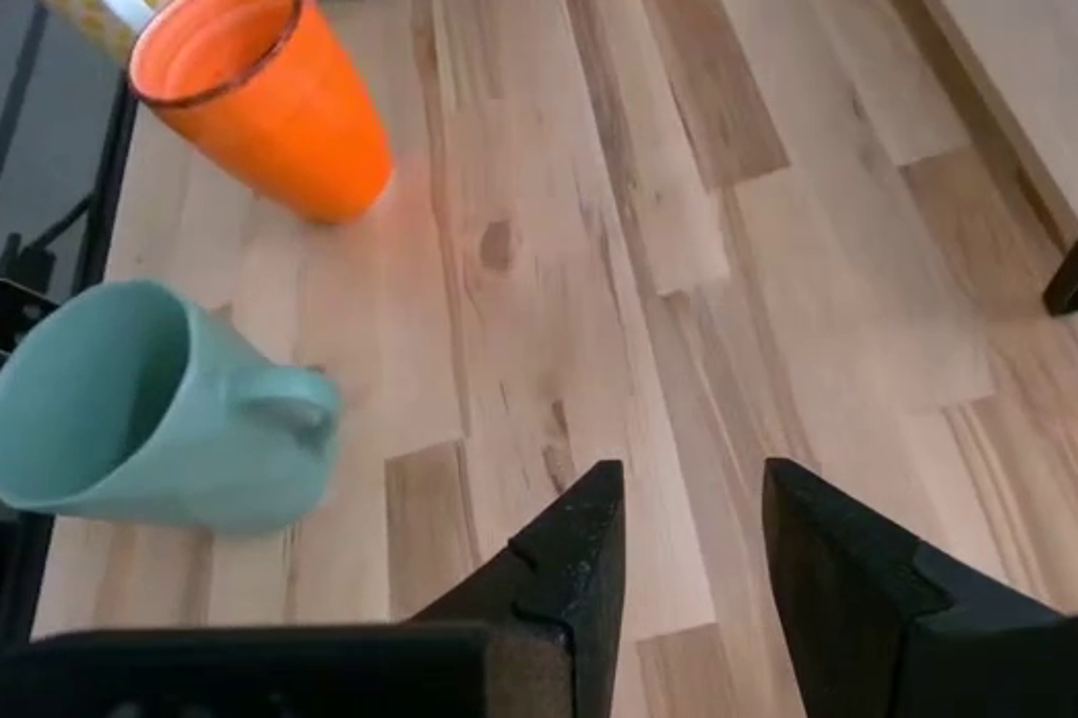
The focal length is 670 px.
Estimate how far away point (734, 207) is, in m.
0.323
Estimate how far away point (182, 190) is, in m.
0.422
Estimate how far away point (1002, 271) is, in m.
0.280
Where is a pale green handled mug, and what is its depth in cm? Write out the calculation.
Pixel: (232, 426)
Edge pixels: (149, 521), (172, 291)
Size in pixels = √((172 - 149)² + (521 - 291)²) = 231 px
True size ≈ 8.5 cm
Distance = focal length · true size / size in pixels = 670 · 8.5 / 231 = 24.7 cm
